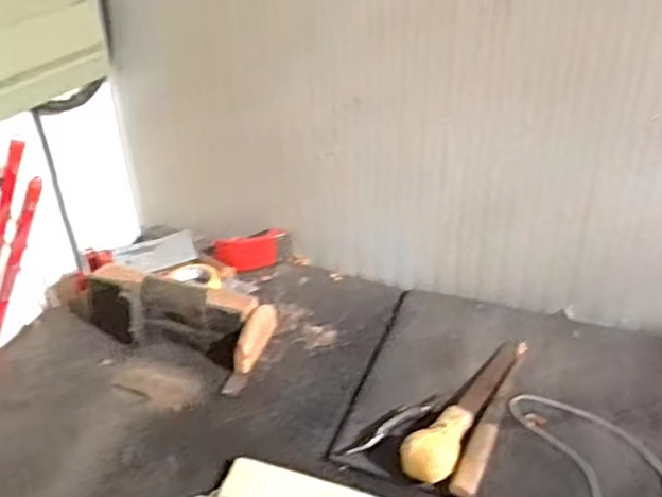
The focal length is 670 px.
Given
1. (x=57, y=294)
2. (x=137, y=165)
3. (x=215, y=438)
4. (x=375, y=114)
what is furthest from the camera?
(x=137, y=165)

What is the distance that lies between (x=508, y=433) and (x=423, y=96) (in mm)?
543

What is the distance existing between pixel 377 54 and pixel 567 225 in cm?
43.0

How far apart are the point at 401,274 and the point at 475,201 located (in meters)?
0.243

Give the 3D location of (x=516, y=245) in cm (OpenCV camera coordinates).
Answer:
(32.8, -0.5, 119.3)

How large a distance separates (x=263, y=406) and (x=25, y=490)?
33.5 cm

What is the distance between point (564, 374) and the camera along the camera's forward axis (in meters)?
1.083

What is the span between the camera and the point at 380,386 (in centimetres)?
104.0

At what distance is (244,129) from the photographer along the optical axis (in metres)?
1.298

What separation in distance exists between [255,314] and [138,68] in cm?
55.8

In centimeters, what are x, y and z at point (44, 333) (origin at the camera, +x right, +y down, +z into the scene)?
(-49.4, 14.6, 117.2)

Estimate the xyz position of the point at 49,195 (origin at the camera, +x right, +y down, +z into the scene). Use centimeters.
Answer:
(-52.5, -9.8, 125.6)

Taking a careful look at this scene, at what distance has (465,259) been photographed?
1.262 m

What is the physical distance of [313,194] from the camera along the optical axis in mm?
1299

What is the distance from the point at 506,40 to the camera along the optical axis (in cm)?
101.5

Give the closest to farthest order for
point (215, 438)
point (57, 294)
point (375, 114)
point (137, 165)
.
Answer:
point (215, 438)
point (375, 114)
point (57, 294)
point (137, 165)

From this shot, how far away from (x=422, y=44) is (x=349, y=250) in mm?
450

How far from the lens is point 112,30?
126.8 cm

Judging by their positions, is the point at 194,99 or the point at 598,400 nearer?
the point at 598,400

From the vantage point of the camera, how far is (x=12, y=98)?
1054mm

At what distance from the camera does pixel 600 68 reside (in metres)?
0.976

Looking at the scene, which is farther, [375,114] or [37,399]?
[375,114]

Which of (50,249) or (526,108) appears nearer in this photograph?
(526,108)
